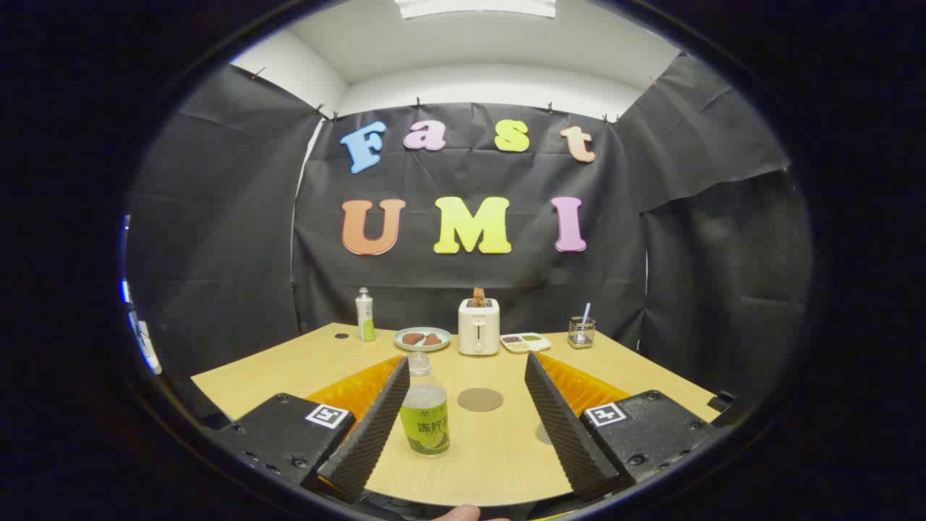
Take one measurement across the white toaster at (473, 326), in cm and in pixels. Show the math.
Real span ≈ 12.0 cm
Endpoints: (459, 326), (499, 326)
Apparent span = 499 − 459 = 40 px
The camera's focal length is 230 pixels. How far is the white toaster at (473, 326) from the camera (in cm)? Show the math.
Depth = focal length × real span / apparent span = 230 × 12.0 / 40 = 69.0 cm
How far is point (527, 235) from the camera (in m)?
1.018
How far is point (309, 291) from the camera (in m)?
0.925
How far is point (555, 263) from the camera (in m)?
1.008
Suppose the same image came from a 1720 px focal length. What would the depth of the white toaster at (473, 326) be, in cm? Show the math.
Depth = focal length × real span / apparent span = 1720 × 12.0 / 40 = 516.0 cm
